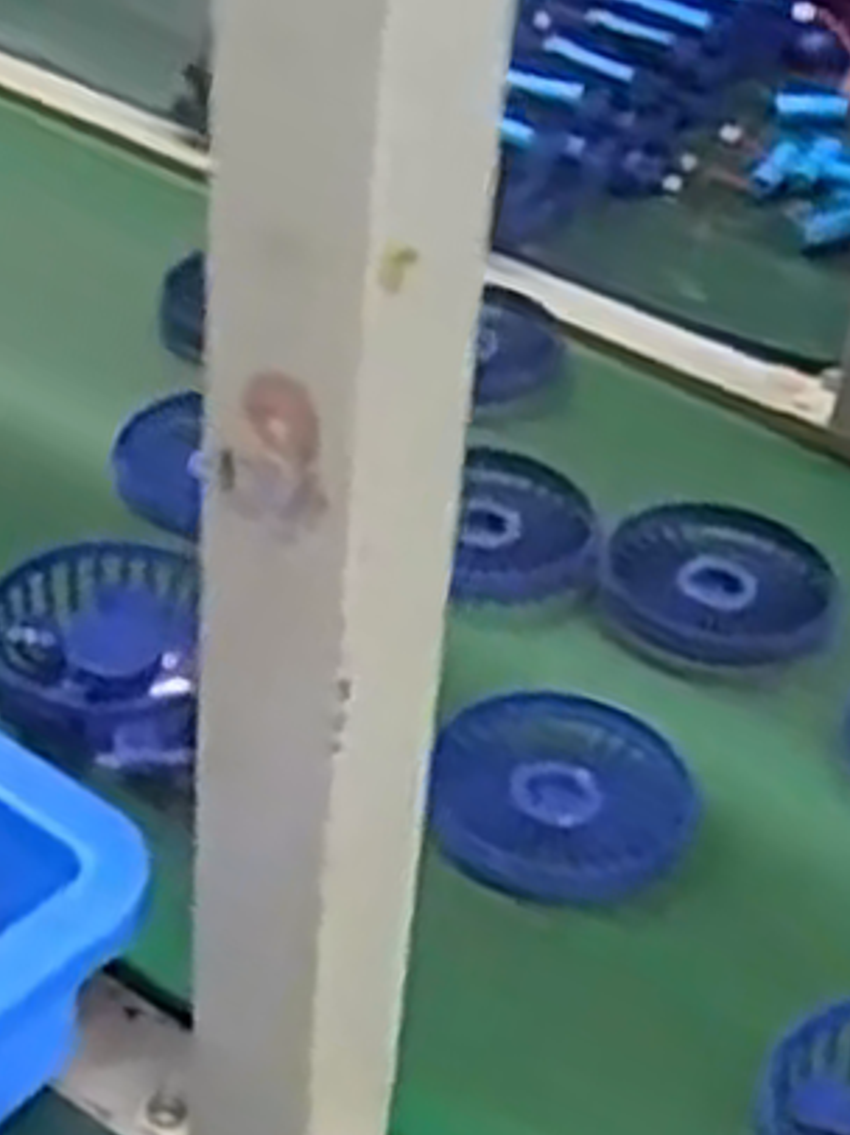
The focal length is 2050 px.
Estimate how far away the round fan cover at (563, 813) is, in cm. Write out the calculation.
Endpoints: (428, 804), (700, 803)
Real size ≈ 8.8 cm
Size in pixels = sqrt((700 - 428)^2 + (804 - 803)^2) = 272 px
Depth = focal length * real size / size in pixels = 2050 * 8.8 / 272 = 66.3 cm
